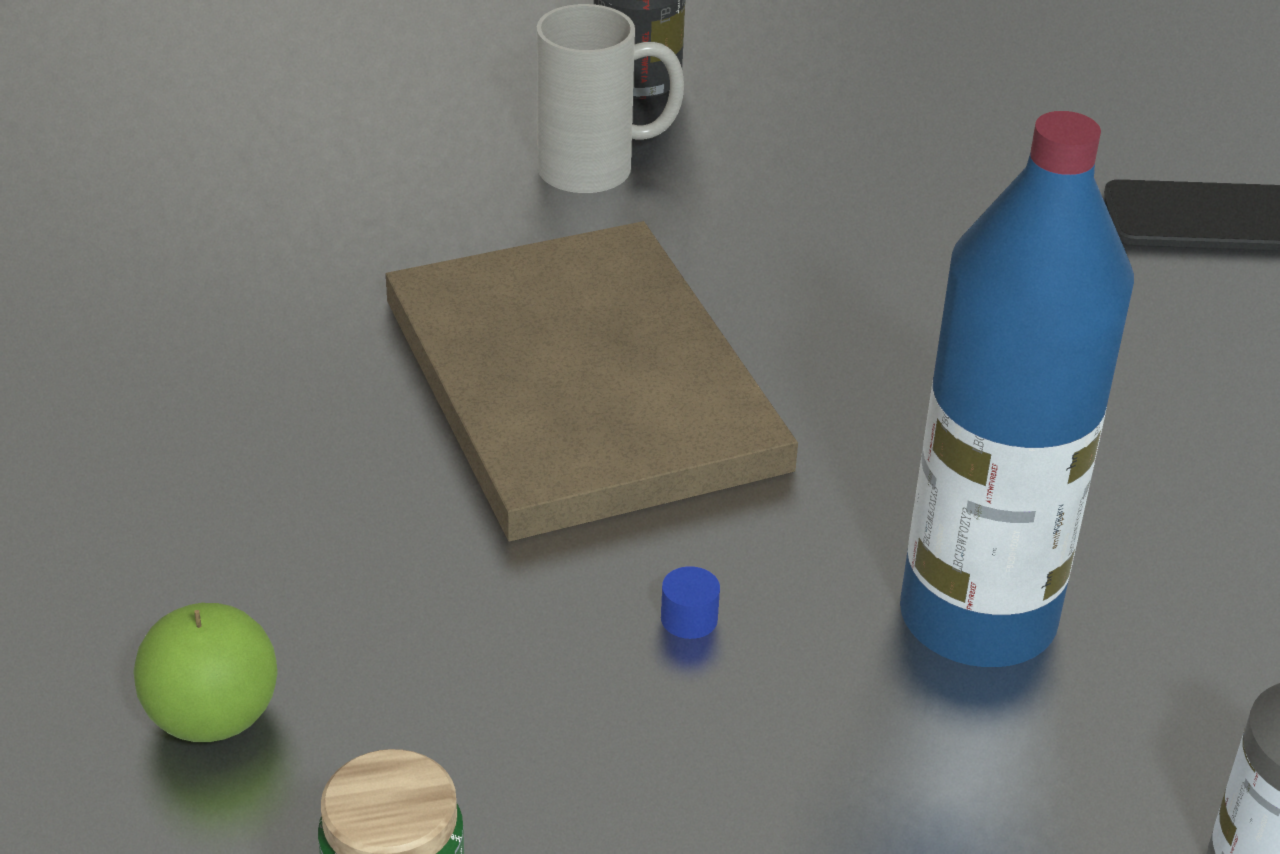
[request] Measure the straight-line distance from the cylinder at 690,602 to the bottle at 1017,407. (Unit: metres) Round it.
[reply] 0.2 m
[request] depth from camera for the cylinder at 690,602
(Unit: metres) Round it.
[reply] 1.1 m
[request] What is the distance between point 826,547 and the box at 585,379, measured point to point in metres? Round it.
[reply] 0.2 m
[request] What's the z-distance of the bottle at 1017,407 from the camera in metres? Round it.
[reply] 1.0 m
[request] How much is the distance from the mug at 593,96 to point 1120,367 in metres? Round it.
[reply] 0.4 m
[request] camera distance: the box at 585,379 less than point 931,35? Return a boolean.
[reply] True
[request] What is the distance between the camera and the mug at 593,96 in metres? Round it.
[reply] 1.4 m
[request] Which has the larger distance to the camera, point 153,699 or point 582,419?
[reply] Point 582,419
